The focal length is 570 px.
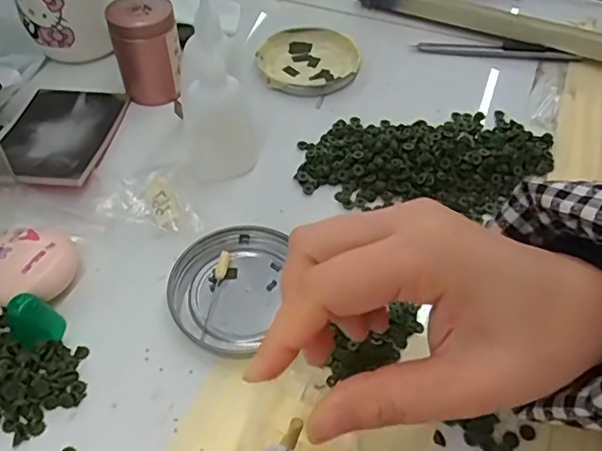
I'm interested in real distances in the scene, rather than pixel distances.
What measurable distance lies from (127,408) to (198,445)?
0.040 m

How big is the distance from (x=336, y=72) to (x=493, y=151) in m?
0.141

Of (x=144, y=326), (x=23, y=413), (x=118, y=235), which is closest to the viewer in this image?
(x=23, y=413)

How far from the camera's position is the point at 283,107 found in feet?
1.363

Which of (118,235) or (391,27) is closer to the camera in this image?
(118,235)

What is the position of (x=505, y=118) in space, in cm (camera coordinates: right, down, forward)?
(14.7, -7.6, 40.7)

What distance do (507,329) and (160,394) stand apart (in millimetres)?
167

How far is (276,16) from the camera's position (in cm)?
49.4

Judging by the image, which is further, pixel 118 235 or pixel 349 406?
pixel 118 235

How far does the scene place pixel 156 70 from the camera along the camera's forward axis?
1.313 feet

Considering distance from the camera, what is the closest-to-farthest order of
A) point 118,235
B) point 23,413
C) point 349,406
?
point 349,406 < point 23,413 < point 118,235

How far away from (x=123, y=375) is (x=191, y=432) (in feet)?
0.152

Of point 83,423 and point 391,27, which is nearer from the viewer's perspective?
point 83,423

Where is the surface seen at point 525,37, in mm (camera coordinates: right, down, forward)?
(180, -151, 457)

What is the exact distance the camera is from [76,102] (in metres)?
0.406

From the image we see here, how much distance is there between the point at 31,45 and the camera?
43.0cm

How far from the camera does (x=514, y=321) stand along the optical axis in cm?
18.8

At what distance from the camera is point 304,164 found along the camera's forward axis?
1.224ft

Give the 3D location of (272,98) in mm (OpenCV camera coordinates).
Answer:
(-21, -94, 420)

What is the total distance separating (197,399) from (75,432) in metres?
0.056

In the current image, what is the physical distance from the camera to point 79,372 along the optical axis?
27.9 cm

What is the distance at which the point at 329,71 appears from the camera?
0.443m

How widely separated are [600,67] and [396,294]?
14.13 inches
